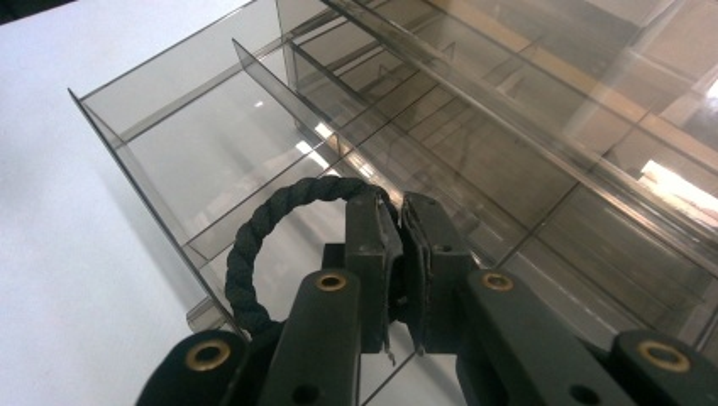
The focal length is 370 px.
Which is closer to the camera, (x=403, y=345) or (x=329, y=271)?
(x=329, y=271)

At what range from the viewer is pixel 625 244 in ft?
0.693

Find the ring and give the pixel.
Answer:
(246, 254)

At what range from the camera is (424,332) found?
0.078 metres

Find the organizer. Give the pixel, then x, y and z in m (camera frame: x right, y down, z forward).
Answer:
[193,137], at (-0.109, -0.043, 0.243)

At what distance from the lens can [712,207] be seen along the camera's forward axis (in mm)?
230

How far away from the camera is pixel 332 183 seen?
0.423ft

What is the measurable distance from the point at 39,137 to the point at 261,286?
189mm

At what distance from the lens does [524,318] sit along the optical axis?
6.1 cm

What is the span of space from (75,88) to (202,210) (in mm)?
154

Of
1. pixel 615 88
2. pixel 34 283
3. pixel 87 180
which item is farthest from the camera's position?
pixel 615 88

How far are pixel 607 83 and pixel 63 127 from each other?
39.7cm

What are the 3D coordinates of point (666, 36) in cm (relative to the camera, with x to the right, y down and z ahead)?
(26.4, -14.2, 31.3)

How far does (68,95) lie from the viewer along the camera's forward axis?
0.263 m

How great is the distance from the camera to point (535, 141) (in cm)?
24.2

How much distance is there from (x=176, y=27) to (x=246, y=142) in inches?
5.64

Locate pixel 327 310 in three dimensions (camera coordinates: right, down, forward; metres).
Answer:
(-0.005, 0.019, 0.065)

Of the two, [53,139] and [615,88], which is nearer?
[53,139]

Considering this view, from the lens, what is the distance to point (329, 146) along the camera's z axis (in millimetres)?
230
